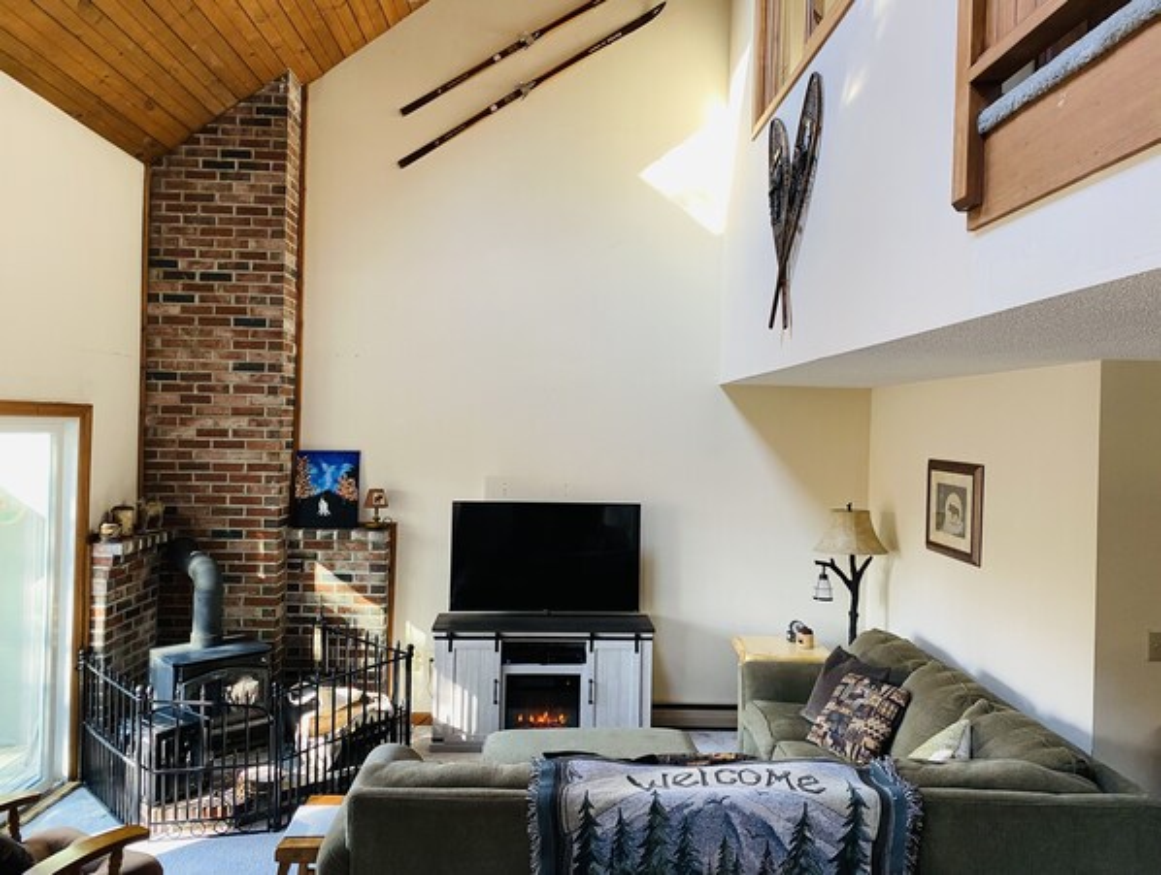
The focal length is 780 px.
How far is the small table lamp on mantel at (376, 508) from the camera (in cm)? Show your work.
Opposite edges: (376, 488), (376, 528)
Actual span ≈ 25.6 cm
Apparent span = 528 - 488 = 40 px
Depth = focal length · actual span / apparent span = 780 · 25.6 / 40 = 499.2 cm
